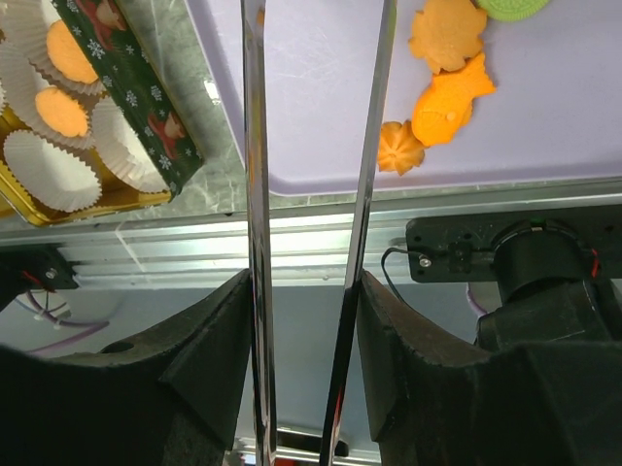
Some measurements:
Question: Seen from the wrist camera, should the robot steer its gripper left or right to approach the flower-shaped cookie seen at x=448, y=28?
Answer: right

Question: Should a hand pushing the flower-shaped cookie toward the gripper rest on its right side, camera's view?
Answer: yes

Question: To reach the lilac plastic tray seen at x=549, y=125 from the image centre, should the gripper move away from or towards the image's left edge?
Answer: away from

